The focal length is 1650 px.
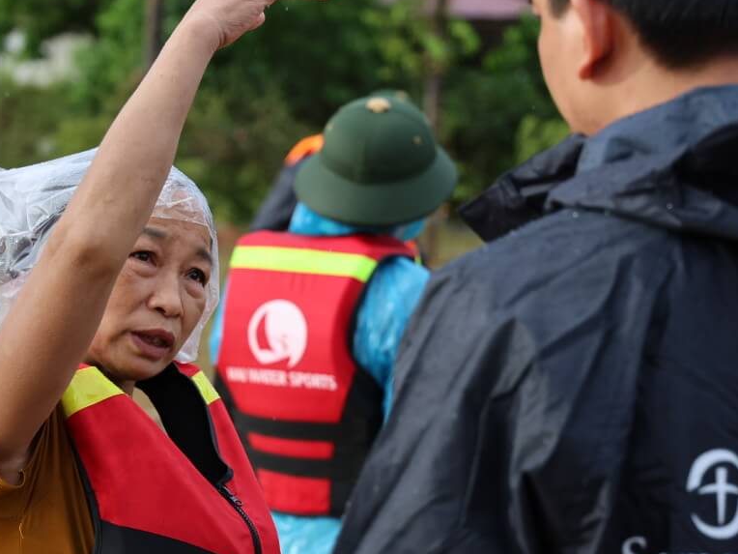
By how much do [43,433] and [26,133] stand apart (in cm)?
2242

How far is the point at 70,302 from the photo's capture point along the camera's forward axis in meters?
2.13

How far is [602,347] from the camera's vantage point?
62.4 inches

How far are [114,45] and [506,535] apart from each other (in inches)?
1207

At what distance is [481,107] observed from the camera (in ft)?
106

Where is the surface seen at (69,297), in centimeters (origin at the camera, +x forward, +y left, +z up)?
(213, 39, -3)

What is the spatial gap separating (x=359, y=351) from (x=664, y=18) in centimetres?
283

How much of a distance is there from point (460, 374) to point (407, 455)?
0.10 metres

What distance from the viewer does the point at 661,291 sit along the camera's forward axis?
1.62 metres

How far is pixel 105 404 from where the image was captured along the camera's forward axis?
7.80 ft

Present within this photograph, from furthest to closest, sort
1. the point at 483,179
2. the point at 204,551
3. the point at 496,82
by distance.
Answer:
the point at 496,82
the point at 483,179
the point at 204,551

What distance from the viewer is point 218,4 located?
2183mm

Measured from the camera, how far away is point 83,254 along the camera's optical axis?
6.94ft

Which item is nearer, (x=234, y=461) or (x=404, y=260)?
(x=234, y=461)

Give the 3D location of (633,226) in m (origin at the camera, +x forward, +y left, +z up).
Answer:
(1.65, -0.26, 0.05)

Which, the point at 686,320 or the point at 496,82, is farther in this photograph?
the point at 496,82

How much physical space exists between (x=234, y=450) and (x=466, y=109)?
29689 millimetres

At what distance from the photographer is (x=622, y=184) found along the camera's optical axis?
1651mm

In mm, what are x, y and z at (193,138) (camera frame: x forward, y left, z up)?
(24989, 2651, 2087)

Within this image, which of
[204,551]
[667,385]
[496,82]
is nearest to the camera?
[667,385]

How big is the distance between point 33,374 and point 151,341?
1.65ft

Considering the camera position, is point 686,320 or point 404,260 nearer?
point 686,320

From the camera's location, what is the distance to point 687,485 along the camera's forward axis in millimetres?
1593
